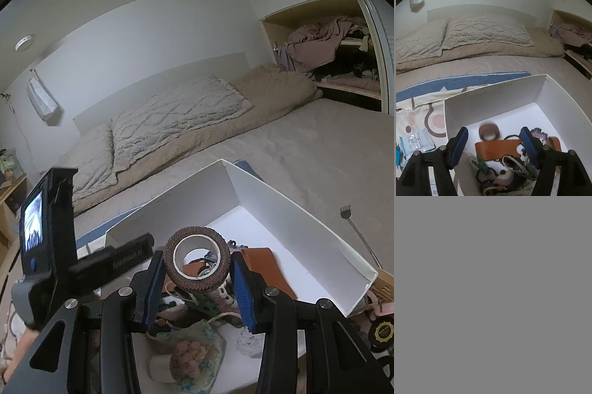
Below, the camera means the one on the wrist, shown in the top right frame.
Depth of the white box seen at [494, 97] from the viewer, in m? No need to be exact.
Around 0.21 metres
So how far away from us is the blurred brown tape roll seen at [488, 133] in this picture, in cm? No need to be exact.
Around 22 centimetres
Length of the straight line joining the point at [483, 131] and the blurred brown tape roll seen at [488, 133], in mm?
Around 14 millimetres
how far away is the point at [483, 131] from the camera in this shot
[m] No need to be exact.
Around 0.22 metres
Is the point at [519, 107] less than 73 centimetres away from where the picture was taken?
Yep
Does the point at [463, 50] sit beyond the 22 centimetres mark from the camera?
Yep
